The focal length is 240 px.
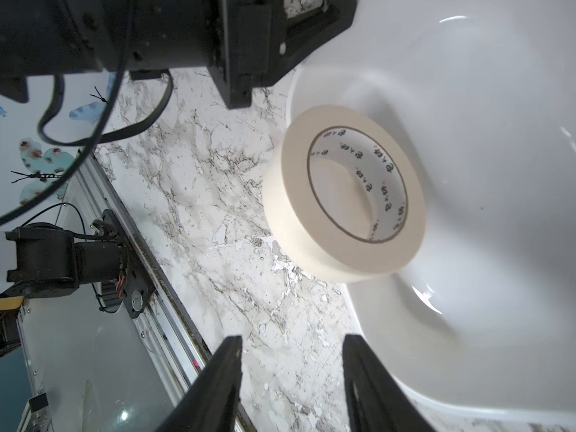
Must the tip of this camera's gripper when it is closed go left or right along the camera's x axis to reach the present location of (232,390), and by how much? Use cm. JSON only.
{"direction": "left", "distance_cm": 1.9}

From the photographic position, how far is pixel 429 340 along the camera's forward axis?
0.186m

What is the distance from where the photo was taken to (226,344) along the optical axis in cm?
8.7

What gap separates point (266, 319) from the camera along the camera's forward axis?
27.7 cm

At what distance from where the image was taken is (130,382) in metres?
0.395

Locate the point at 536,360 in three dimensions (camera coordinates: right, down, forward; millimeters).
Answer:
(162, 89, 161)

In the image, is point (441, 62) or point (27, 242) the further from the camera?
point (27, 242)

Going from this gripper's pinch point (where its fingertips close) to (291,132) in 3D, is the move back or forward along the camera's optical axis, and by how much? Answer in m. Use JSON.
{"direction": "forward", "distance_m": 0.042}

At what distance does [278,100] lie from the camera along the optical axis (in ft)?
0.919

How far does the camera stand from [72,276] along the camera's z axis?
1.105ft

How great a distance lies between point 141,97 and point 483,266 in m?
0.524

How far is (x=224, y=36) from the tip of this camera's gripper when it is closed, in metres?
0.128

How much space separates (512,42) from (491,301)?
0.173m

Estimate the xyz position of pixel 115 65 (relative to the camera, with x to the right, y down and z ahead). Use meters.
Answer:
(-0.079, -0.064, 0.109)

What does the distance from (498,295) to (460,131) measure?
0.117 meters

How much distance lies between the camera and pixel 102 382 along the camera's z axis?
1.441ft

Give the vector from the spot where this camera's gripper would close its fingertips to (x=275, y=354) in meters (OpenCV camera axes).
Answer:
(-0.014, 0.093, 0.174)

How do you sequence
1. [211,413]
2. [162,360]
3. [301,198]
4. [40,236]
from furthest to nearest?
[162,360]
[40,236]
[301,198]
[211,413]

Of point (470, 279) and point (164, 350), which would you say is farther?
point (164, 350)

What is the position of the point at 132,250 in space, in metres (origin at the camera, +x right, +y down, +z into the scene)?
(-0.265, 0.054, 0.408)

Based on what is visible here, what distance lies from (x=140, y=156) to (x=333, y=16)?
1.269 feet

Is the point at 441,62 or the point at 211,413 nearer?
the point at 211,413

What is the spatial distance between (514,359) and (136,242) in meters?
0.481

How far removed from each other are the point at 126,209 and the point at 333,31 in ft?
1.430

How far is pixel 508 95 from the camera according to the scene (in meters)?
0.177

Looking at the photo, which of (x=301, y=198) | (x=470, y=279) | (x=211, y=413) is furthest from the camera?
(x=470, y=279)

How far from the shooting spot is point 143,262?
0.395 meters
